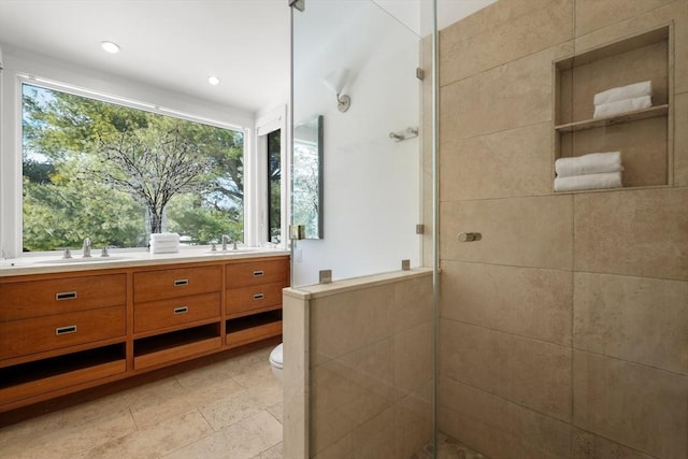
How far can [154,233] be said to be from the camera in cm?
270

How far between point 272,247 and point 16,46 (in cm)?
239

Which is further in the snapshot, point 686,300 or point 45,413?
point 45,413

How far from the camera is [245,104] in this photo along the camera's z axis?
3.15 meters

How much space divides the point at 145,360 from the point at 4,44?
240cm

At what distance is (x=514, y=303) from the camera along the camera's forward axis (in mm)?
1342

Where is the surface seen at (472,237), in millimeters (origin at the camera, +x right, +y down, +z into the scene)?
(629, 37, 1456)

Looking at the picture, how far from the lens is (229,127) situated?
318 cm

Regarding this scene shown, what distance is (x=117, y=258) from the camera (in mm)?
2279

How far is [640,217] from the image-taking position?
1041 millimetres

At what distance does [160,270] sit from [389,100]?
6.27 feet

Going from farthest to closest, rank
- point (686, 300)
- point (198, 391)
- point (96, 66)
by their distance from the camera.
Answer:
point (96, 66)
point (198, 391)
point (686, 300)

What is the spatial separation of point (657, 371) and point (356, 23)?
1.95 metres

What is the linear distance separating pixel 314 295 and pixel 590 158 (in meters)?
1.15

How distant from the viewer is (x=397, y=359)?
138 cm

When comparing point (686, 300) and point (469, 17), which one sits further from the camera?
point (469, 17)

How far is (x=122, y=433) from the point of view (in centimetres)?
158

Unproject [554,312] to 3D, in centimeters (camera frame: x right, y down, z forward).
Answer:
(87, 34, 124)

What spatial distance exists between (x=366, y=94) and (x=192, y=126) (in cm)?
212

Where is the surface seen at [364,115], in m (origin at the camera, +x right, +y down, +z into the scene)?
(0.12, -0.63, 1.65)

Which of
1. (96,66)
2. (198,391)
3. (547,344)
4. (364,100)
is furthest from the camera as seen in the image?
(96,66)

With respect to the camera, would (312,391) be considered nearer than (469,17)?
Yes

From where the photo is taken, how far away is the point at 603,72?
1.13 m
